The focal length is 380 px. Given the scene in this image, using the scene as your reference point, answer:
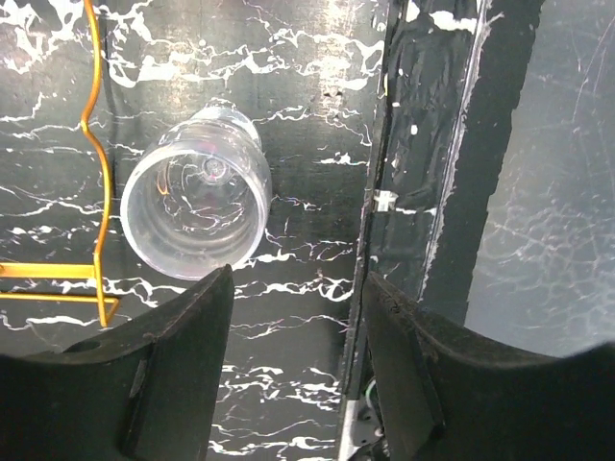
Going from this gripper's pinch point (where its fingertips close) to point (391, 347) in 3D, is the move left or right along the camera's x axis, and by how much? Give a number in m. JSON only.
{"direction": "right", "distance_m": 0.026}

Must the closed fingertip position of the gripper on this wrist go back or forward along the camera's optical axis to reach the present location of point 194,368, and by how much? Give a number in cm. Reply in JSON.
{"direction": "back", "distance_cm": 5.1}

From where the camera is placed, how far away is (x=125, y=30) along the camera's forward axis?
0.277m

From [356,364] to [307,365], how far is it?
0.057m

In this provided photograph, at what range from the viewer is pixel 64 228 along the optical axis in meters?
0.324

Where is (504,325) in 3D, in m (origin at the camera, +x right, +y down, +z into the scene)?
(0.239, 0.108, 0.438)

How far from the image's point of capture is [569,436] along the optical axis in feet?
0.130

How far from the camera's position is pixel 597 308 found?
1.485 ft

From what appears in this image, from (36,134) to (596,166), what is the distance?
0.515 meters

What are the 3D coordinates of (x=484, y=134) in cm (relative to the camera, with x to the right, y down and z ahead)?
(17.0, -9.1, 34.5)

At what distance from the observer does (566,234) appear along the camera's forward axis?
0.404 m

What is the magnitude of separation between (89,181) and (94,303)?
0.119 m

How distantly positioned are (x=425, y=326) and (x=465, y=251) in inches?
13.07

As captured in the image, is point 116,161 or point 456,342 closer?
point 456,342

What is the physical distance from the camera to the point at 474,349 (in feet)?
0.247

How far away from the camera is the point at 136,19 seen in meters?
0.275

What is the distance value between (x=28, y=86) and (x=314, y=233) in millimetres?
258

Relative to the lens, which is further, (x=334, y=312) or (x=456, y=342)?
(x=334, y=312)

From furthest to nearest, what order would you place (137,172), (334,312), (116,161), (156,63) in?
(334,312) → (116,161) → (156,63) → (137,172)

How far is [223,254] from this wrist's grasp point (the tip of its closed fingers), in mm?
41

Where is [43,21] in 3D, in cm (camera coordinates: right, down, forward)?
(-18.5, -15.2, 26.8)

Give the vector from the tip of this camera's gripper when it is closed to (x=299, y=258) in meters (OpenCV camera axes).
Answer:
(0.001, 0.006, 0.218)

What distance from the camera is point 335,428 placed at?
1.513 ft

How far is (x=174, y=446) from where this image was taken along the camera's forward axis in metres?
0.084

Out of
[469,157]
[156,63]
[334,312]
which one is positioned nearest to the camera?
[156,63]

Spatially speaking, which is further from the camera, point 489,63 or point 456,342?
point 489,63

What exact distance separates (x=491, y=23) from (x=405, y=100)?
0.091 metres
